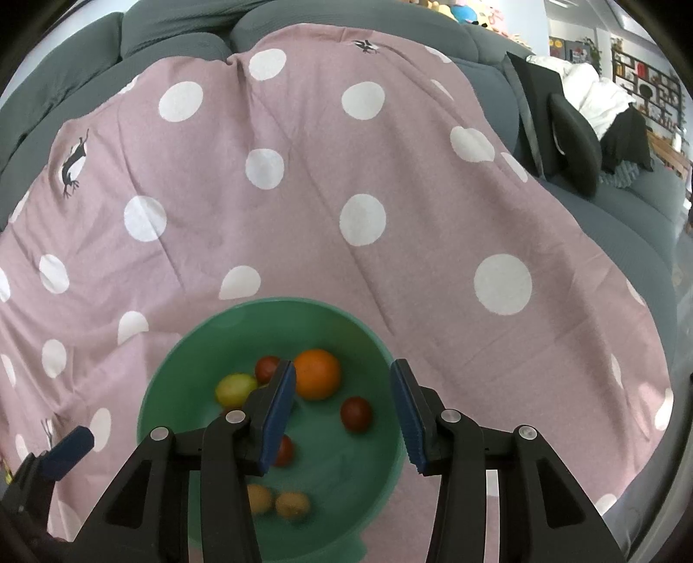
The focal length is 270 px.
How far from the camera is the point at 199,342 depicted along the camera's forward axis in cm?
21.3

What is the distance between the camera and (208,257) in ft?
1.192

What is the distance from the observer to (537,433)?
6.1cm

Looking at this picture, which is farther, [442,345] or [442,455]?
[442,345]

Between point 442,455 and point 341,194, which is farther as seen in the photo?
point 341,194

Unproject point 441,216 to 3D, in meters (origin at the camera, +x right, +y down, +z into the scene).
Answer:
(0.116, -0.097, 0.298)

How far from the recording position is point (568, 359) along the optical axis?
0.665 ft

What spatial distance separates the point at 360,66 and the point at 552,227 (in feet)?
1.192

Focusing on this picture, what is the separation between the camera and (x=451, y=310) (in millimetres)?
278

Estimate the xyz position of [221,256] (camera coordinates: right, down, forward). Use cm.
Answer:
(-18.7, -6.2, 37.1)

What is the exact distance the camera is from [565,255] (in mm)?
211

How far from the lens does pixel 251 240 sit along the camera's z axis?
0.376 metres

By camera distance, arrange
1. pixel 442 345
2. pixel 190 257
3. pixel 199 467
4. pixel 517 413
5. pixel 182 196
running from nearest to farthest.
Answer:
pixel 199 467 < pixel 517 413 < pixel 442 345 < pixel 182 196 < pixel 190 257

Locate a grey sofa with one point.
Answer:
[173,30]

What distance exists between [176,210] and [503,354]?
0.444 m

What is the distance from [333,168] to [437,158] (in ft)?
0.468

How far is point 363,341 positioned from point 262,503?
0.511 feet

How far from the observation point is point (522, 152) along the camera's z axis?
1.816 ft
